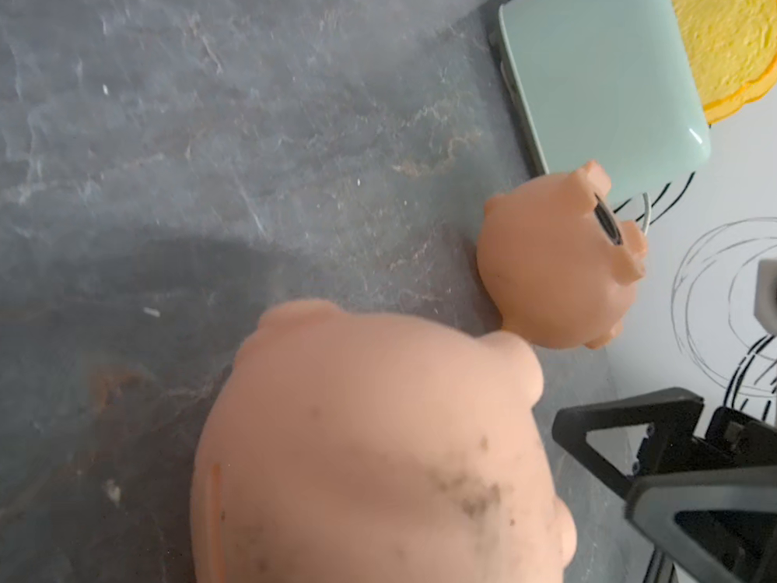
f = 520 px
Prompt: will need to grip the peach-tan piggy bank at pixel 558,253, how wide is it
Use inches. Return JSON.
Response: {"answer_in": 4.5}

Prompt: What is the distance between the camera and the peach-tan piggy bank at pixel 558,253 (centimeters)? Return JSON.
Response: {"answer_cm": 33.1}

